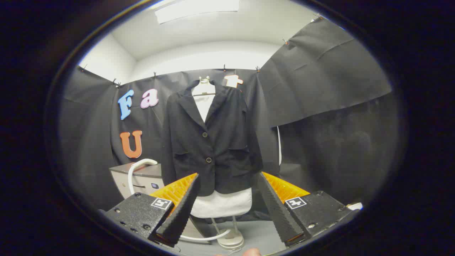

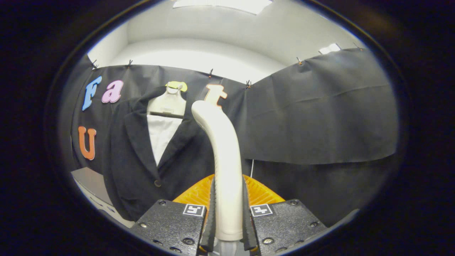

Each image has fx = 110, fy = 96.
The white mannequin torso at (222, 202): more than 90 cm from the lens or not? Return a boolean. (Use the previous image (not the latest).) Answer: false
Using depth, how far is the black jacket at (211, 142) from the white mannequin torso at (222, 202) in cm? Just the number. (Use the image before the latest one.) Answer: 33.6
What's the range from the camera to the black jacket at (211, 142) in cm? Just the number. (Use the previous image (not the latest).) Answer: 49.1
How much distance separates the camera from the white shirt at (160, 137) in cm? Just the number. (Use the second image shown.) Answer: 28.5
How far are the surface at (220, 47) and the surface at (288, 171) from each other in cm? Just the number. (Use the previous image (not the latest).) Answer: 189.6
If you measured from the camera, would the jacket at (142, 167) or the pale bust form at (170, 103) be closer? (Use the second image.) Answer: jacket
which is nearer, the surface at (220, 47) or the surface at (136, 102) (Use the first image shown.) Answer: surface at (136, 102)
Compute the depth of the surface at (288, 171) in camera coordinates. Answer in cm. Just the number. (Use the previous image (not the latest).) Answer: 91.9
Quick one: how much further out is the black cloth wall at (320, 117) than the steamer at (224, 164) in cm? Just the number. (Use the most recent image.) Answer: 30.4
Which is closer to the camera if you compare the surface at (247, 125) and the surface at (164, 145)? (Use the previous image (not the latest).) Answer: surface at (164, 145)
